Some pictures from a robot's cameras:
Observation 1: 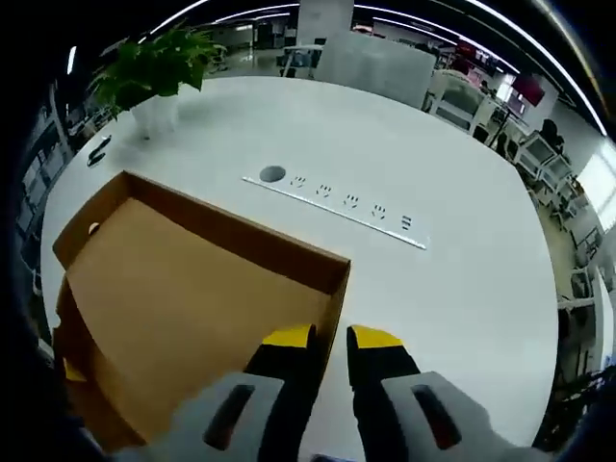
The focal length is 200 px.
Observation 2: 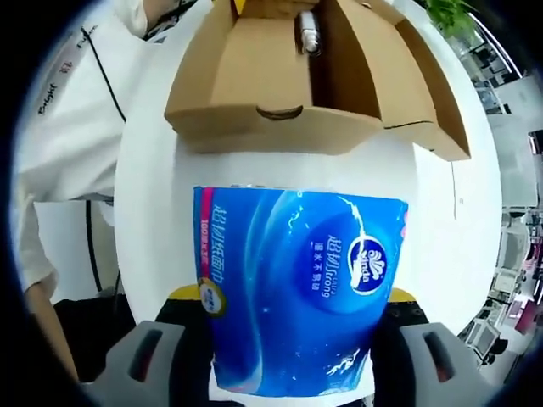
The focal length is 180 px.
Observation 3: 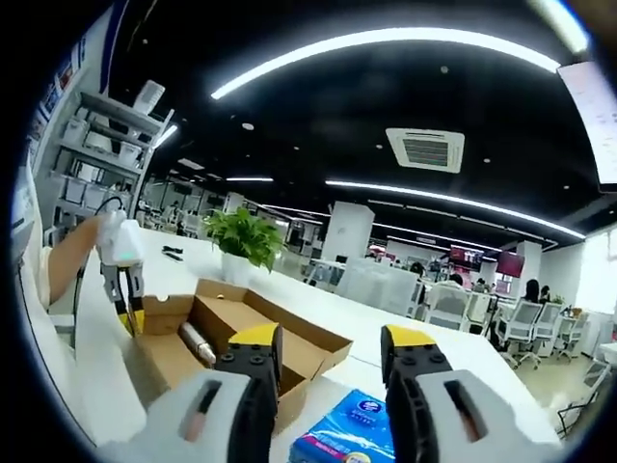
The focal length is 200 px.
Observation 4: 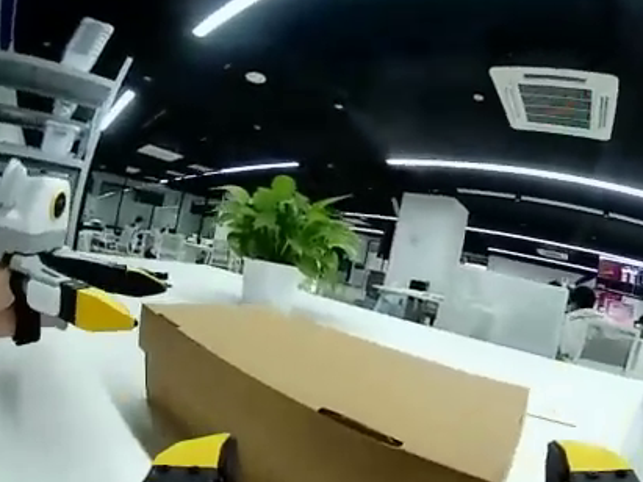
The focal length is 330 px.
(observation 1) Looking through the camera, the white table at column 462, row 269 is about 0.24 m away.
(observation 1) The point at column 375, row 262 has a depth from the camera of 0.24 m.
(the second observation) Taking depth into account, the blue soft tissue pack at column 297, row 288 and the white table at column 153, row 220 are 0.19 m apart.
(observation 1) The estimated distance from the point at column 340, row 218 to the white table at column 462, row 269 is 0.20 m.
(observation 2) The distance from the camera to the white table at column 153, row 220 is 0.17 m.
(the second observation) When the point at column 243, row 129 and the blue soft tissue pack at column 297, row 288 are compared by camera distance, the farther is the point at column 243, row 129.
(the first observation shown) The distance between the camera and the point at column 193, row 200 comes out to 0.14 m.
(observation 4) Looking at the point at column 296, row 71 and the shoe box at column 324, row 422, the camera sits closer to the shoe box at column 324, row 422.
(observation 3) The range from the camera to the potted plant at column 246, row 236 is 0.78 m.
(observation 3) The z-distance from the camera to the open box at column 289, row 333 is 0.39 m.
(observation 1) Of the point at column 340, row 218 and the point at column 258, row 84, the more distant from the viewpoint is the point at column 258, row 84.
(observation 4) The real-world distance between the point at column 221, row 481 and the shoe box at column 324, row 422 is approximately 0.06 m.
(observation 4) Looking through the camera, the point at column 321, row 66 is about 2.78 m away.
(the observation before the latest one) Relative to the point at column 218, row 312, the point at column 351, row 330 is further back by 0.33 m.
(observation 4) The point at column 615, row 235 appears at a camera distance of 3.77 m.
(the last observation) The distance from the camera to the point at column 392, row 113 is 3.32 m.
